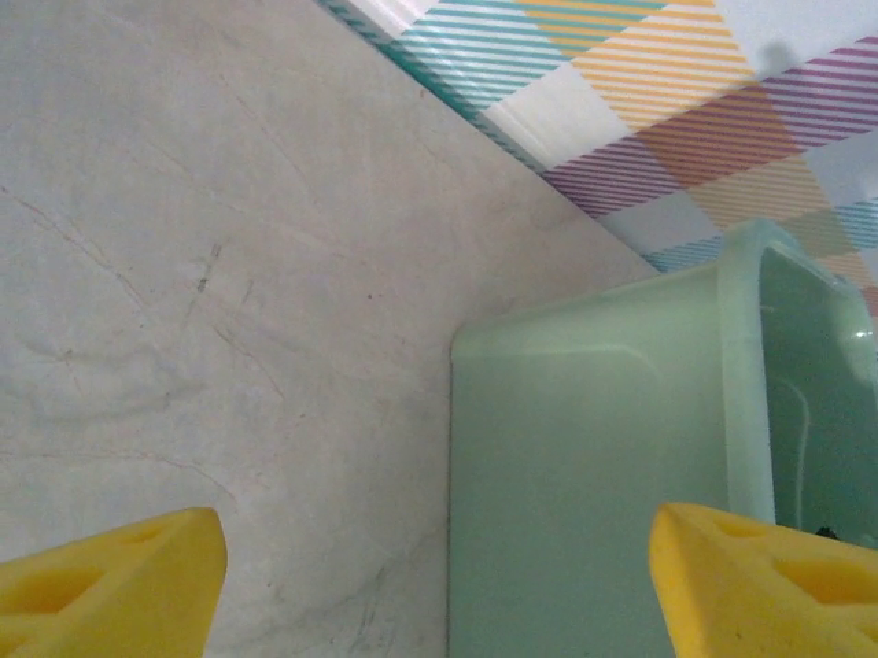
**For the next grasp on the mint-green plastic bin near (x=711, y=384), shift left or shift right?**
right

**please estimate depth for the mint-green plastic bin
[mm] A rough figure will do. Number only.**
217

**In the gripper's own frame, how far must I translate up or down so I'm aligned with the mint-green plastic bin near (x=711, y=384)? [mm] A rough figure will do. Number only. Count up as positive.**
-42

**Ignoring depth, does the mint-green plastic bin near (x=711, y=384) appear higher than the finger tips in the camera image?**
yes

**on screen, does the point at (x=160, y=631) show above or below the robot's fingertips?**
below

